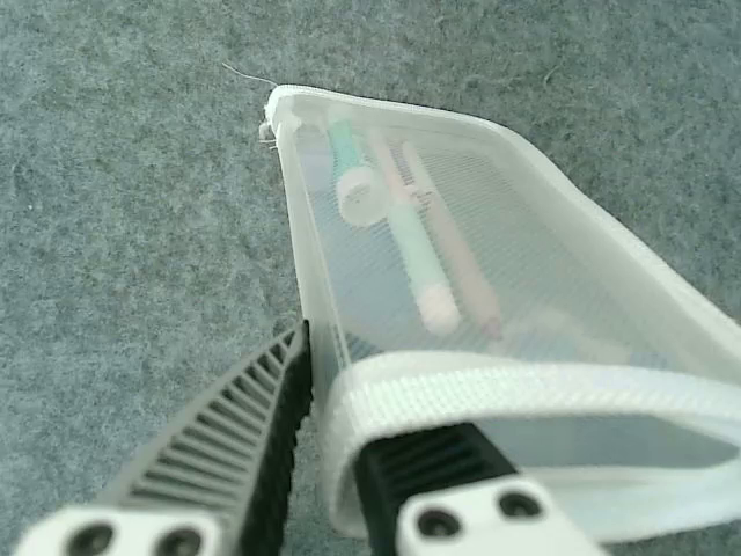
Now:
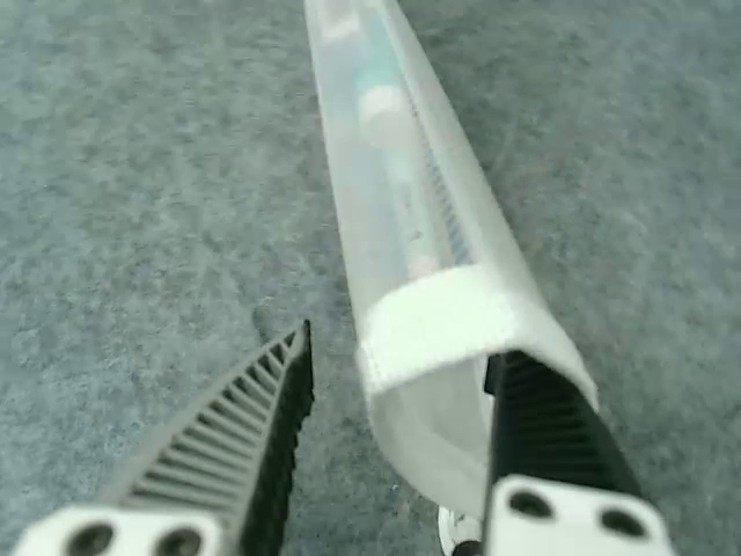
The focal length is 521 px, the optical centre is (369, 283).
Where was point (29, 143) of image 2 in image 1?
[83, 111]
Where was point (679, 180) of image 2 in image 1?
[703, 271]
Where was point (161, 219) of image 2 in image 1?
[202, 214]
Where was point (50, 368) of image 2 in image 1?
[62, 341]
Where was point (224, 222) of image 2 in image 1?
[263, 229]
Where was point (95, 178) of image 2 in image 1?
[144, 161]
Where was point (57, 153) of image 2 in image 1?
[109, 128]
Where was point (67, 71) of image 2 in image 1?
[135, 46]
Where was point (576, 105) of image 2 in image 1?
[624, 182]
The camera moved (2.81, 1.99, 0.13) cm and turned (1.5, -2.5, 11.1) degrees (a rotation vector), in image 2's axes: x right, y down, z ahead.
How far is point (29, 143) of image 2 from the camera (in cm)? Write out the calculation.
Match in image 1: (83, 111)
Lens distortion: small
With the camera's turn undone = (83, 111) rotated by (-1.5, 2.5, -11.1) degrees = (88, 184)
Disparity in x = 88 - 29 = 59 px
Pixels from centre = 88 - 369 = -281 px
Depth = (focal length * move right - pixels from centre * move ahead) / disparity = (521 * 2.81 - (-281) * 0.13) / 59 = (1464.01 - (-36.53)) / 59 = 1500.54 / 59 = 25.4 cm
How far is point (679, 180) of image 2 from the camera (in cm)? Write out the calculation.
Match in image 1: (703, 271)
Lens distortion: small
With the camera's turn undone = (703, 271) rotated by (-1.5, 2.5, -11.1) degrees = (728, 216)
Disparity in x = 728 - 679 = 49 px
Pixels from centre = 728 - 369 = 359 px
Depth = (focal length * move right - pixels from centre * move ahead) / disparity = (521 * 2.81 - 359 * 0.13) / 49 = (1464.01 - 46.67) / 49 = 1417.34 / 49 = 28.9 cm
